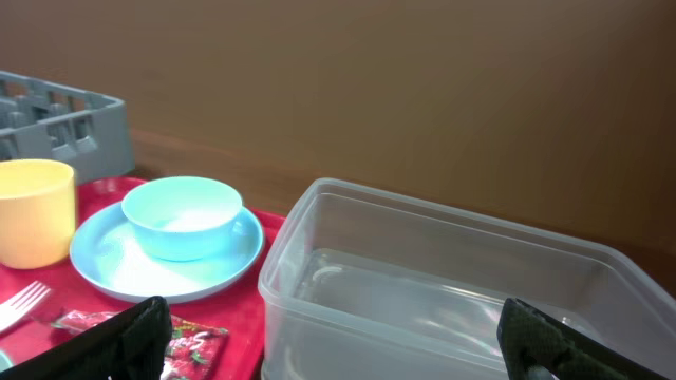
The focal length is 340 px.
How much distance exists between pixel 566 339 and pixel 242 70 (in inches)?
23.22

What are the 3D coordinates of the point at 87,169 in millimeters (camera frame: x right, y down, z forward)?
(-316, -25, 434)

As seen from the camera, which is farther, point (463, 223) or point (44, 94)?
point (44, 94)

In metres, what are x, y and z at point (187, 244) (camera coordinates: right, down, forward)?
(-0.142, 0.053, 0.328)

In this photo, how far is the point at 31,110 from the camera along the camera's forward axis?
505mm

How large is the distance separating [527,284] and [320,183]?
0.24 meters

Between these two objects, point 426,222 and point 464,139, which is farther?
point 464,139

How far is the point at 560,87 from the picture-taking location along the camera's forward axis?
0.49 m

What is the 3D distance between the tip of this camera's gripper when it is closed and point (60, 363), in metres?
0.06

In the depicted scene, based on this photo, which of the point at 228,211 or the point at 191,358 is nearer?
the point at 191,358

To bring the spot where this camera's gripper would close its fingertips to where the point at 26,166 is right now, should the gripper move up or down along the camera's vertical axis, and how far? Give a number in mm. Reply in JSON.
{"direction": "up", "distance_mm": 56}

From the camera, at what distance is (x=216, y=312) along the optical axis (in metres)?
0.31

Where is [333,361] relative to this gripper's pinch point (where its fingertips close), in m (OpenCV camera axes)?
(-0.001, 0.072, 0.117)

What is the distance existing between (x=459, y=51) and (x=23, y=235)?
0.55m

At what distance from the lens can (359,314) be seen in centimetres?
32.9

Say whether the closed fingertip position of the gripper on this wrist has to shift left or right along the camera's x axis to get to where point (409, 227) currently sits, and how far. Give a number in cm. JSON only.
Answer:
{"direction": "right", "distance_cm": 7.7}

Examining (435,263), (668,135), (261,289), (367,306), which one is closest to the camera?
(261,289)

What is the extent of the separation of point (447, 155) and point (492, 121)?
85 millimetres

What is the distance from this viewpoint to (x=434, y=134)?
0.56 metres

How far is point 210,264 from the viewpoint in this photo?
1.157ft

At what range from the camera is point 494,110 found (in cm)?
52.2

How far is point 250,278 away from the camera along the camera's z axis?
1.161 ft

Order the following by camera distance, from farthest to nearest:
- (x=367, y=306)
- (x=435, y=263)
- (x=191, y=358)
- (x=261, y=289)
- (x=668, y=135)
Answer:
(x=668, y=135) → (x=435, y=263) → (x=367, y=306) → (x=191, y=358) → (x=261, y=289)

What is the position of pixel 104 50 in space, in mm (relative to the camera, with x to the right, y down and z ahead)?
(-413, -248, 606)

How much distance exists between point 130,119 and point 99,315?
48.6cm

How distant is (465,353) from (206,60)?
0.57 meters

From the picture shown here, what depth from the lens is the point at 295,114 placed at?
58.8cm
